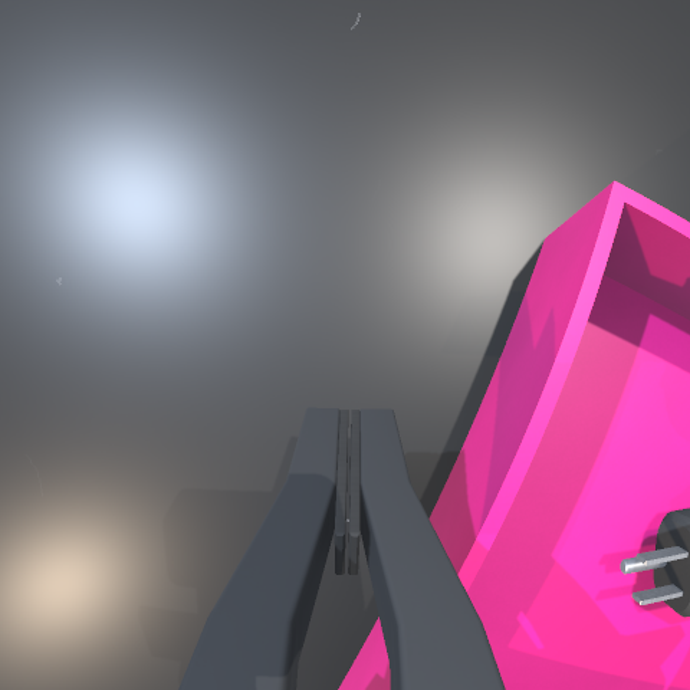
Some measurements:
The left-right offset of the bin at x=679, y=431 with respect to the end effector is 106mm to the right.
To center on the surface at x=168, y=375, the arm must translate left.
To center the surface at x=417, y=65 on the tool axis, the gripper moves 22mm to the right and 79mm up.
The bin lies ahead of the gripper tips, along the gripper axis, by 19mm.
